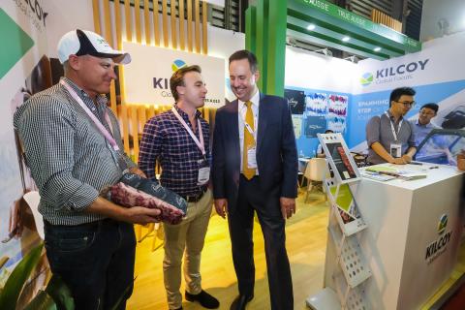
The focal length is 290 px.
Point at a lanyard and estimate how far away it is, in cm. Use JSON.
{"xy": [93, 116], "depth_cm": 114.3}
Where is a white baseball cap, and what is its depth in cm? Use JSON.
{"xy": [88, 46], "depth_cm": 109.2}
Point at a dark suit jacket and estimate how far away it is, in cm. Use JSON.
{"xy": [266, 150], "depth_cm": 153.0}
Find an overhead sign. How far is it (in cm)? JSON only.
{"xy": [161, 71], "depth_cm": 297.1}
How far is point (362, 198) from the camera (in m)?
1.65
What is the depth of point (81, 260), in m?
1.07
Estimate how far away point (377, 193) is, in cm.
157.1
